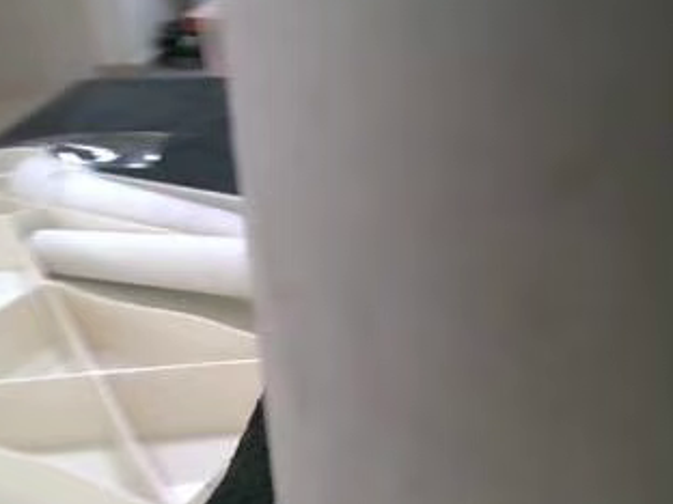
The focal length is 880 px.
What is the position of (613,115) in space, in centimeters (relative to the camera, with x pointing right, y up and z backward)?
(1.4, 0.7, -4.2)

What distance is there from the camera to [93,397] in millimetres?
316

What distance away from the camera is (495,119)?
0.04m

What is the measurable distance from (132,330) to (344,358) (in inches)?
12.41

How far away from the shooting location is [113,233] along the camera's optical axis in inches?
15.76

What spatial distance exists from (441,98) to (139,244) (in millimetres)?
351

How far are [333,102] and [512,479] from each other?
0.03m

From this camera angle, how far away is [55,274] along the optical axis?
0.40 meters

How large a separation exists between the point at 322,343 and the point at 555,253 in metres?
0.02

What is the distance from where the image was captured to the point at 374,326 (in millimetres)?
53

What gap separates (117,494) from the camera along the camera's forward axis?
267mm

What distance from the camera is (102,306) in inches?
14.51

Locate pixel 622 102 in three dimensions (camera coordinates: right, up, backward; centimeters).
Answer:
(1.4, 0.8, -4.2)

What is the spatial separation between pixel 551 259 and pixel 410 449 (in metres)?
0.02

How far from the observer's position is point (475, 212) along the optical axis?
0.05 meters

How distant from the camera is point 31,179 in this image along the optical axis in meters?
0.45

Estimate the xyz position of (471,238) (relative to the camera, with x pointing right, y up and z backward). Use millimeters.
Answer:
(7, 1, -48)
